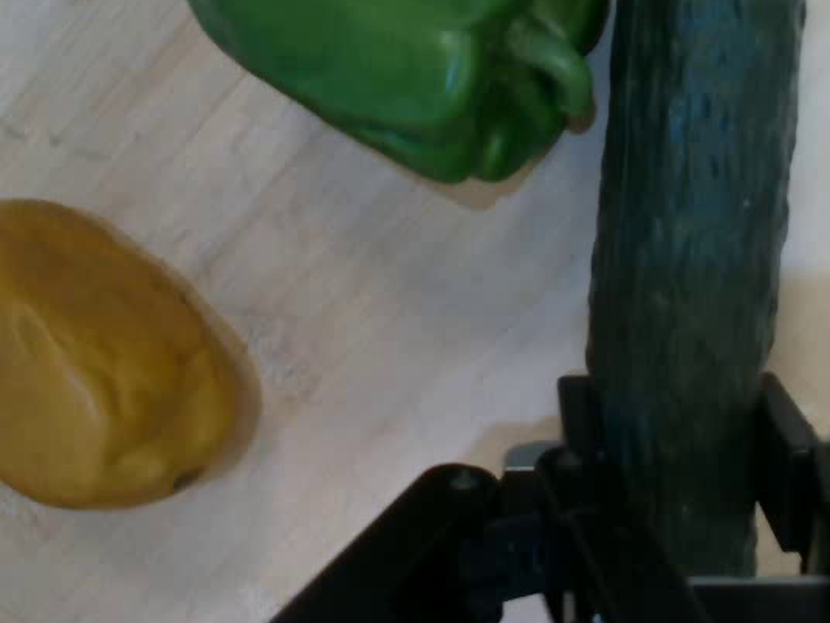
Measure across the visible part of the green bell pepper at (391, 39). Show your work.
Actual span ≈ 8.4 cm
Edge pixels: (212, 39), (598, 39)
Span in the image = 598 - 212 = 386 px
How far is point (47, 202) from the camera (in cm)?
25.5
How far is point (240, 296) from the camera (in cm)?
25.9
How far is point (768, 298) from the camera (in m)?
0.157
